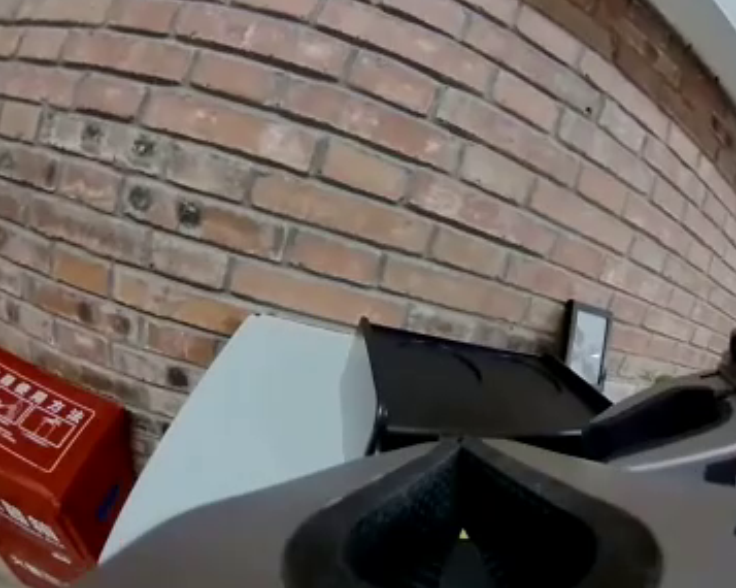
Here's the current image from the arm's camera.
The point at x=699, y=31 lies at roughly 22.1 cm from the camera.
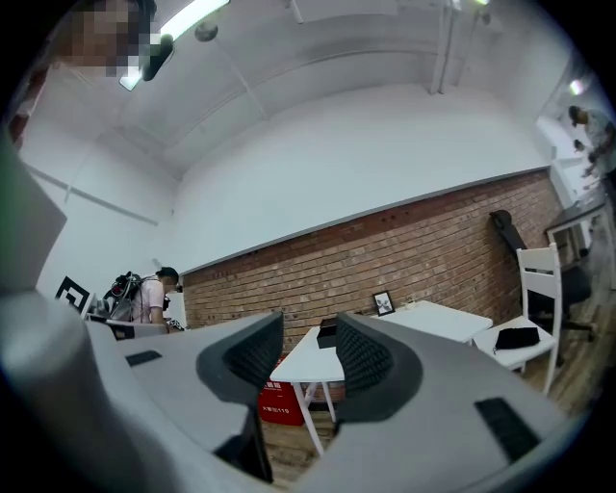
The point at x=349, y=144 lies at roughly 107.2 cm from the camera.
